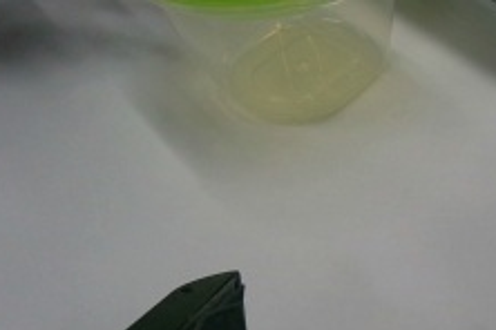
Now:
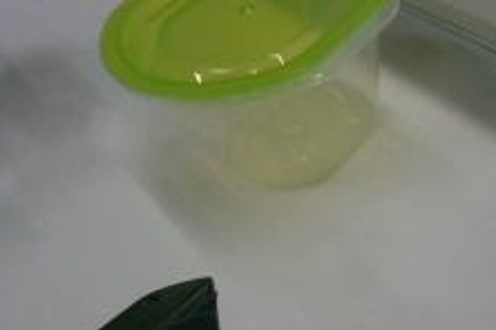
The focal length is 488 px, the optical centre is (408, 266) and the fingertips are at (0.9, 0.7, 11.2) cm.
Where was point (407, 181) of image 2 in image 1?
[415, 125]
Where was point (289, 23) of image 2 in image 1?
out of view
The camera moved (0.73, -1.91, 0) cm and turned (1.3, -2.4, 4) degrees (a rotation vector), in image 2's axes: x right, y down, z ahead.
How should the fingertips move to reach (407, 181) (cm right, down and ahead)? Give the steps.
In image 1: (415, 125)
Lens distortion: small
Without the rotation = (415, 125) rotated by (-1.3, 2.4, -4) degrees = (426, 136)
Shift in y = 136 − 181 = -45 px
Pixels from centre = 136 − 266 = -130 px
Depth = (focal length × move down − pixels from centre × move ahead) / shift = (488 × (-1.91) − (-130) × 0) / (-45) = (-932.08 − 0) / (-45) = -932.08 / (-45) = 20.7 cm
Right of the camera = (x − centre x) × depth / focal length = (407 − 408) × 20.7 / 488 = 0.0 cm
Down from the camera = (y − centre y) × depth / focal length = (181 − 266) × 20.7 / 488 = -3.6 cm
Offset = (right, down, depth) − fingertips = (0.0, -3.6, 20.7) − (0.9, 0.7, 11.2) = (-0.9, -4.3, 9.5) cm
Between the fingers? no
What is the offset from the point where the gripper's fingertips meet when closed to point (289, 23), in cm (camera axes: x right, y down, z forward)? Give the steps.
In image 1: out of view, so can't triangulate
Estimated depth ≈ 16.8 cm
Right of the camera = (x − centre x) × depth / focal length = (289 − 408) × 16.8 / 488 = -4.1 cm
Down from the camera = (y − centre y) × depth / focal length = (23 − 266) × 16.8 / 488 = -8.4 cm
Offset = (right, down, depth) − fingertips = (-4.1, -8.4, 16.8) − (0.9, 0.7, 11.2) = (-5.0, -9.1, 5.6) cm
Between the fingers? no
